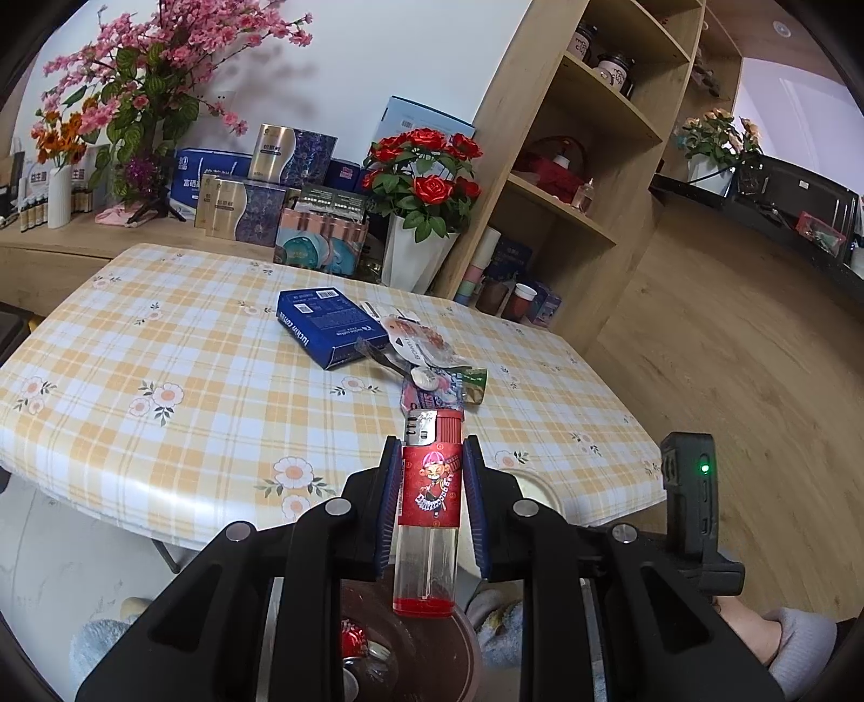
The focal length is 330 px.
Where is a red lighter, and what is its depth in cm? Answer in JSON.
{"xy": [429, 505], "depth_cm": 10.5}
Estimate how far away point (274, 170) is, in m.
0.705
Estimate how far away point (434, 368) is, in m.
0.492
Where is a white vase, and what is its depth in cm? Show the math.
Pixel: (418, 259)
Opposite edges: (386, 249), (441, 265)
Span in pixels = sqrt((441 - 386)^2 + (265 - 249)^2) = 57 px
Physical span ≈ 14.1 cm
Distance = focal length * physical span / span in pixels = 330 * 14.1 / 57 = 81.6 cm
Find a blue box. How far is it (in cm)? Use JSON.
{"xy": [323, 326], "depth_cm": 44.3}
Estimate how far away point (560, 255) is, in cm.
104.5
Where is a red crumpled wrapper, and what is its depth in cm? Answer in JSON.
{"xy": [354, 639], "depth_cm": 41.6}
